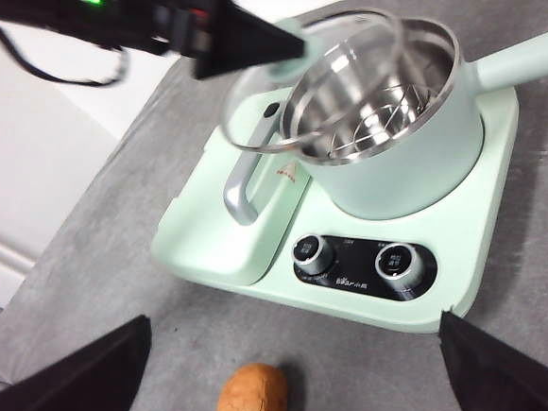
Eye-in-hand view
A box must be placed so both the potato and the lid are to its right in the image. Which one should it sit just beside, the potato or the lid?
The potato.
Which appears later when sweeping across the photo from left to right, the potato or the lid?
The lid.
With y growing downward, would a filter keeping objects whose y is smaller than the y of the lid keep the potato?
No.
